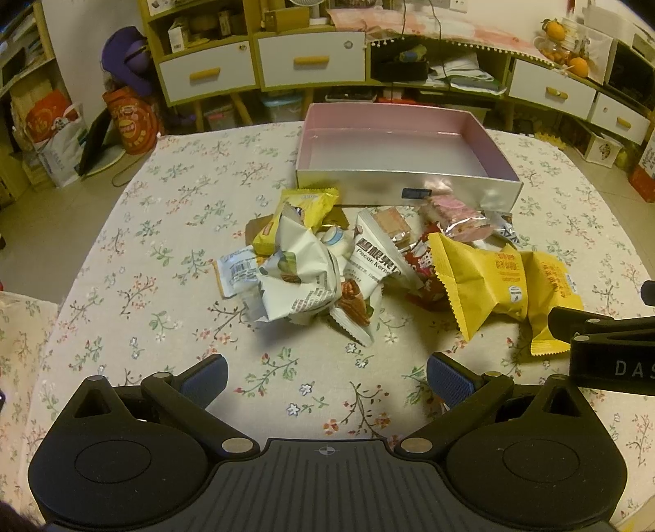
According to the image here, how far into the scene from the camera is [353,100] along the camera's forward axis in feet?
3.168

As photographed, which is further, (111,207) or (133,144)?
(133,144)

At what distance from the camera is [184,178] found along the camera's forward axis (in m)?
0.391

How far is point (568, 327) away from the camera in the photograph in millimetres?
124

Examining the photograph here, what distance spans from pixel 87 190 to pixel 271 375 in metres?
1.409

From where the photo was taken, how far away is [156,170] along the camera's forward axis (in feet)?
1.364

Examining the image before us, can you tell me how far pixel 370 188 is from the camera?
30.4cm

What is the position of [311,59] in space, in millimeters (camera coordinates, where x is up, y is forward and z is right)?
(767, 842, -57)

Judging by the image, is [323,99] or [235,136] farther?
[323,99]

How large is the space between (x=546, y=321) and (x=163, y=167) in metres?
0.537

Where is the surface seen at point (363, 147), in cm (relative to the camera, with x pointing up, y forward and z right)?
(19.2, 40.1, 4.9)

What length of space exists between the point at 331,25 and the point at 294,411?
113.3cm

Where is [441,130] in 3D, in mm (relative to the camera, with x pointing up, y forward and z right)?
(244, 421, 180)

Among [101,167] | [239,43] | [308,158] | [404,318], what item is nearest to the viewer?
[404,318]

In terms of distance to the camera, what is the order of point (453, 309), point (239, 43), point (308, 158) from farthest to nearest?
point (239, 43)
point (308, 158)
point (453, 309)

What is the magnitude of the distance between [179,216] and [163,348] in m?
0.179

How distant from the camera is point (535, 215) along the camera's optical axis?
0.312 metres

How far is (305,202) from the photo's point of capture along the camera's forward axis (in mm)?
281

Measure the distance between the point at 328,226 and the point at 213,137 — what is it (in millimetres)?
315

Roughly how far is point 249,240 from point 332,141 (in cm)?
21.4

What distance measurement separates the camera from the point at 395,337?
0.773ft

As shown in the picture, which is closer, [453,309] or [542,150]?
[453,309]

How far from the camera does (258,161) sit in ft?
1.300
